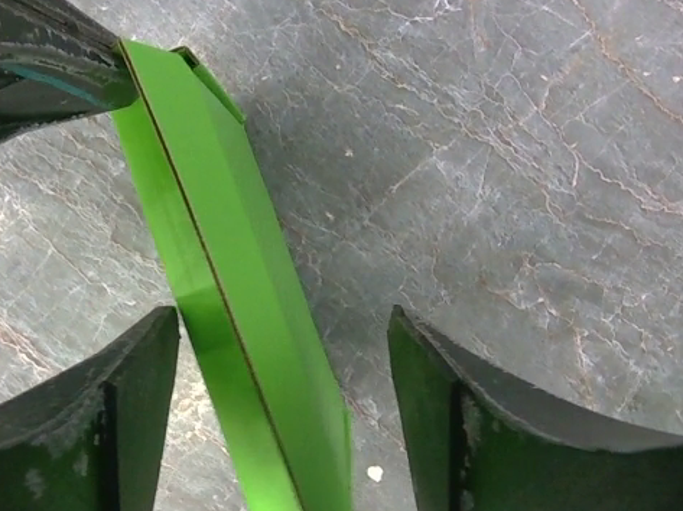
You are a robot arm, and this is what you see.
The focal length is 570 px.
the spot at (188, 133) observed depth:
13 centimetres.
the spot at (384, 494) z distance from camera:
25 centimetres.
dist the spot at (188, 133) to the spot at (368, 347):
13 centimetres.
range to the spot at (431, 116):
23 centimetres.
